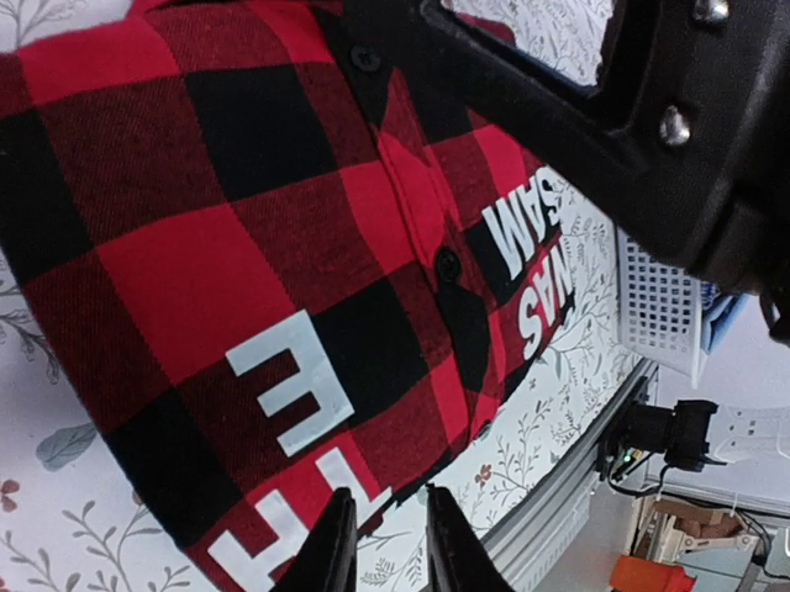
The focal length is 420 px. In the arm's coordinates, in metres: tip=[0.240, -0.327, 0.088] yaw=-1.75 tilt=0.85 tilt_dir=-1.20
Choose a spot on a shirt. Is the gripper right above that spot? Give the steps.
Shirt: at (289, 265)
Going straight down, the gripper lands at: (315, 460)
Gap right in the image ≈ -0.002 m
Gap up in the image ≈ 0.058 m
Image right, in the arm's axes = (cos(yaw), sin(yaw)) = (cos(-1.75), sin(-1.75)) = (-0.178, -0.984)
Image up, in the arm's axes = (-sin(yaw), cos(yaw)) = (0.984, -0.178)
Move = gap right × image right + gap up × image up = -0.002 × (-0.178, -0.984) + 0.058 × (0.984, -0.178) = (0.057, -0.008) m
Target = tip + move = (0.240, -0.327) + (0.057, -0.008) = (0.297, -0.335) m
Distance to move = √(0.057² + (-0.008)²) = 0.058 m
Lined up (within 0.02 m)? 0.058 ≥ 0.02, so no
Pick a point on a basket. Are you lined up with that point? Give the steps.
Basket: at (659, 296)
Going straight down, the gripper lands at: (315, 460)
Gap right in the image ≈ 0.412 m
Gap up in the image ≈ 0.032 m
Image right, in the arm's axes = (cos(yaw), sin(yaw)) = (cos(-1.75), sin(-1.75)) = (-0.178, -0.984)
Image up, in the arm's axes = (-sin(yaw), cos(yaw)) = (0.984, -0.178)
Move = gap right × image right + gap up × image up = 0.412 × (-0.178, -0.984) + 0.032 × (0.984, -0.178) = (-0.042, -0.411) m
Target = tip + move = (0.240, -0.327) + (-0.042, -0.411) = (0.198, -0.738) m
Distance to move = √((-0.042)² + (-0.411)²) = 0.413 m
Lined up (within 0.02 m)? 0.413 ≥ 0.02, so no
